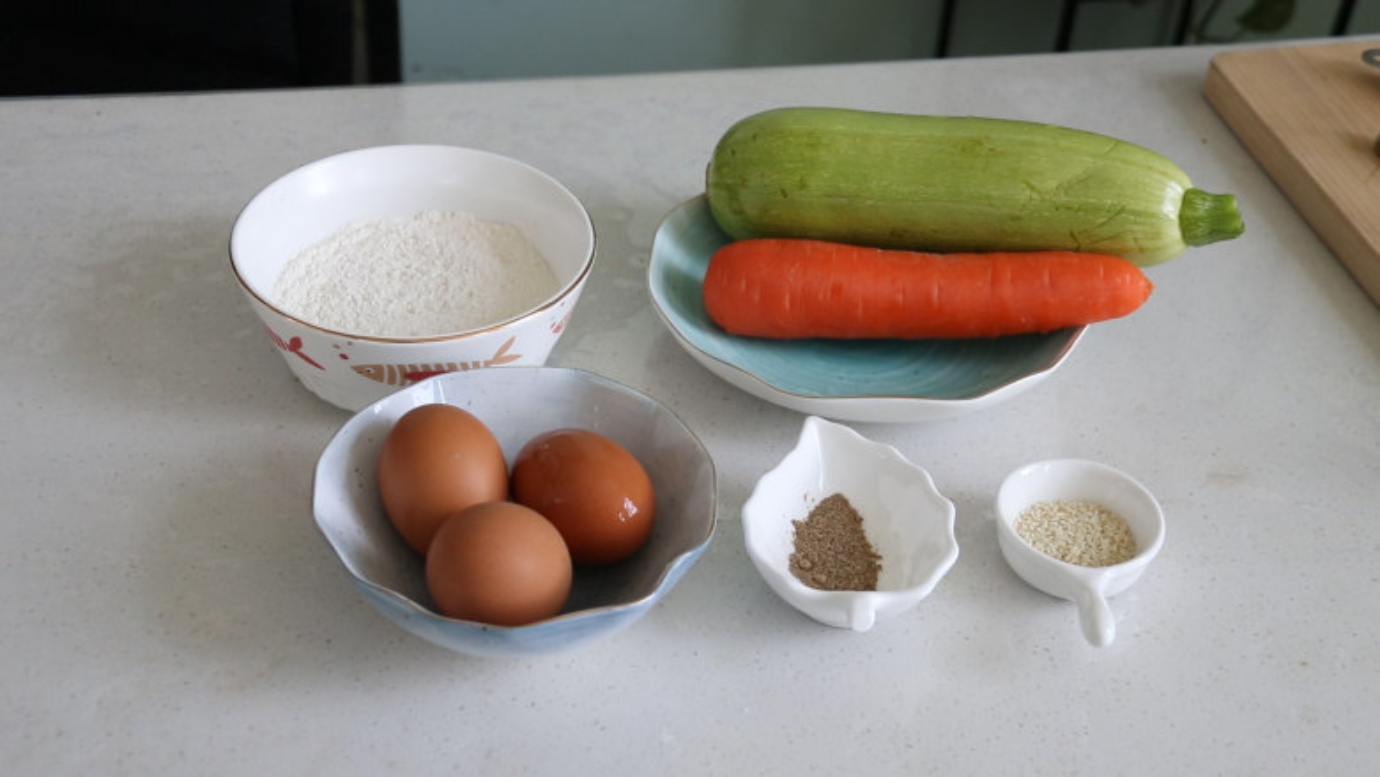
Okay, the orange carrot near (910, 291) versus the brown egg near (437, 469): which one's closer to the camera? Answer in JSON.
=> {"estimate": "brown egg"}
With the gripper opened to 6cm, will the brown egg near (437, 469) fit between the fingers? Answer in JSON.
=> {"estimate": true}
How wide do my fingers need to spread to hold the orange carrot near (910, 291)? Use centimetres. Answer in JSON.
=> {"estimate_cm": 3.3}
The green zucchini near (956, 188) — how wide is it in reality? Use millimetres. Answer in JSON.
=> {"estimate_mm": 50}
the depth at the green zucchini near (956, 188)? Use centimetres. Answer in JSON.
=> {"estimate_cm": 75.1}
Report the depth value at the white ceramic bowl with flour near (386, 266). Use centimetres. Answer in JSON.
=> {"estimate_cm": 72.8}
